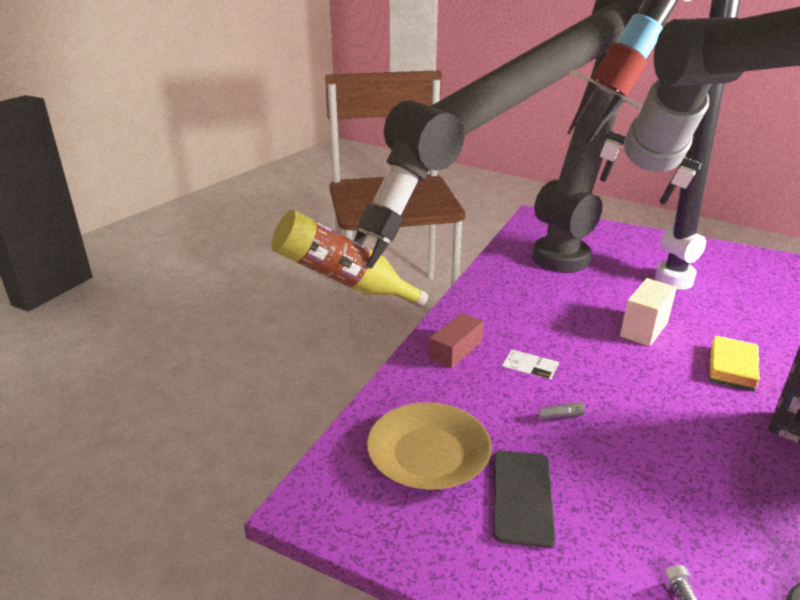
Question: Could you work out the distance between the battery near <561, 411> and the sponge near <734, 363>, in m? Leave out the unit.
Answer: 0.332

Question: How far away does the block near <455, 340> sit from the point where this was shot, in m? Leave out the unit.
Answer: 1.119

Question: How far does the camera sit from the sponge near <734, 363>, in m? Leave out the unit.
Answer: 1.093

